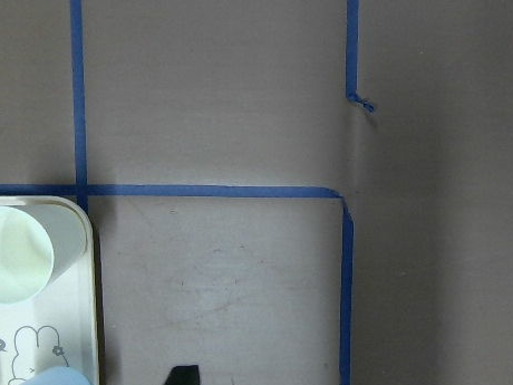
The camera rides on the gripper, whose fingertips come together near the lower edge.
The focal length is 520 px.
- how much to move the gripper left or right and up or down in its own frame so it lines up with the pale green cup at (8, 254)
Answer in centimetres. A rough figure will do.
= 30 to the left, 3 down
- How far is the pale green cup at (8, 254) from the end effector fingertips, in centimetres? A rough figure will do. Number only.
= 43
